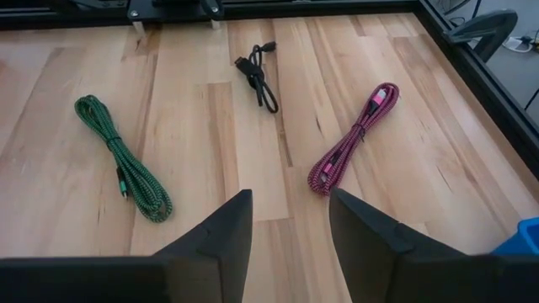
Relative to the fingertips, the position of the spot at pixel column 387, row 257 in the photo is lower.
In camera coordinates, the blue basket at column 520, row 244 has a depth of 18 cm.
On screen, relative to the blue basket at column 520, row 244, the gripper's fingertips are higher.
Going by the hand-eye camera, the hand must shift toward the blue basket down.
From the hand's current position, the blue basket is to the right.
